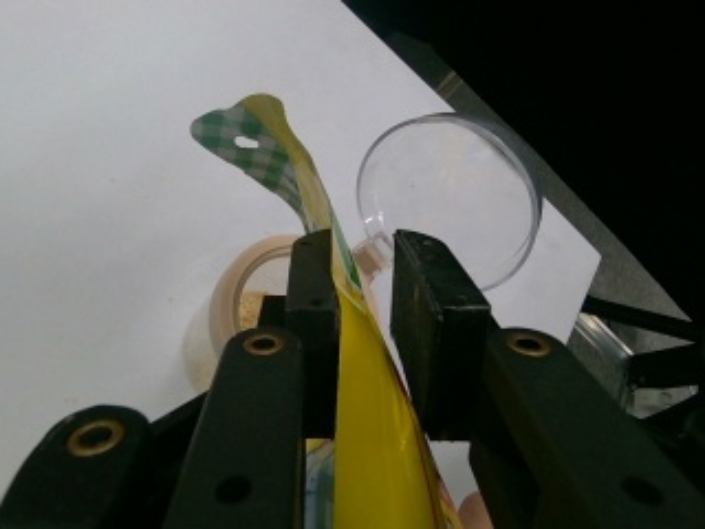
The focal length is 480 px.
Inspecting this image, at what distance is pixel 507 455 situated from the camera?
7.2 cm

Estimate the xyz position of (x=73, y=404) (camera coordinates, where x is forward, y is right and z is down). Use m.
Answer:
(0.239, -0.146, 0.073)

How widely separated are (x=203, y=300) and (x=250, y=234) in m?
0.057

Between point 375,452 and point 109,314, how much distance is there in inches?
9.31

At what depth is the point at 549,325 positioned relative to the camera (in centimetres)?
42.0

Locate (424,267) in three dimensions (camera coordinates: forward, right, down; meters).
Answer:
(0.094, 0.014, 0.001)

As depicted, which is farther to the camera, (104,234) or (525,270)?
(525,270)

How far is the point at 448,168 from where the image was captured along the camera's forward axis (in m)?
0.200

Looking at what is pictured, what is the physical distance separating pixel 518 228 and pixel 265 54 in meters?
0.280

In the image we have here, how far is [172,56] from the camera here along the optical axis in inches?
13.46

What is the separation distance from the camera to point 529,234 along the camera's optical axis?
0.192 m

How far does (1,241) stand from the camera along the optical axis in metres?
0.249

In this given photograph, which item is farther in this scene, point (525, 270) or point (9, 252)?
point (525, 270)

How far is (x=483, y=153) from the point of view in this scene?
7.42 inches

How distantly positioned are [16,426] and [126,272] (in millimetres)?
97

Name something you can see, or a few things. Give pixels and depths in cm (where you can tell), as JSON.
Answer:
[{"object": "tan tape roll", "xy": [243, 316], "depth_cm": 21.1}, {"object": "clear plastic cup", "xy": [450, 188]}]

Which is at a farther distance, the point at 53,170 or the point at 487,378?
the point at 53,170

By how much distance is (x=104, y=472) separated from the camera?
0.170 ft
